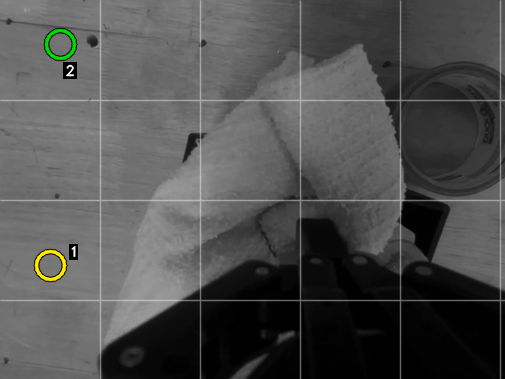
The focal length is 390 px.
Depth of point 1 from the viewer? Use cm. 34.3 cm
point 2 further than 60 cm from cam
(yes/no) No
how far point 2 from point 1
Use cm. 19.0 cm
